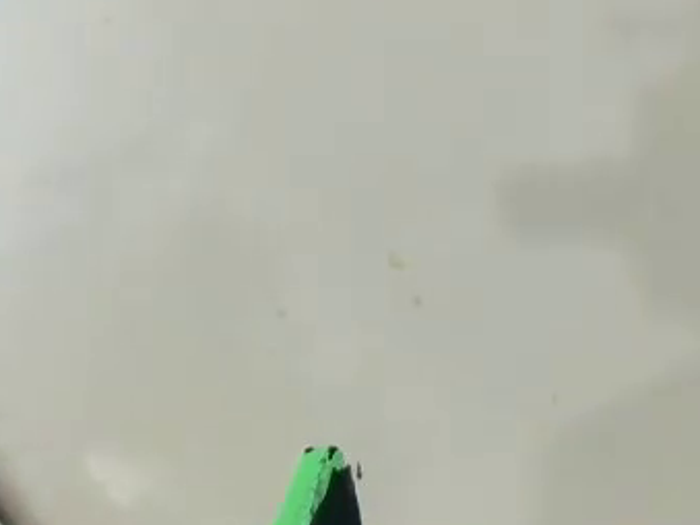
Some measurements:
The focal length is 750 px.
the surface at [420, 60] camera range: 36.1 cm
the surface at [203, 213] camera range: 42.2 cm
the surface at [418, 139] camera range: 36.9 cm
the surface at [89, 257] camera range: 45.9 cm
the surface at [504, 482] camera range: 38.5 cm
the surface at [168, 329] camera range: 44.5 cm
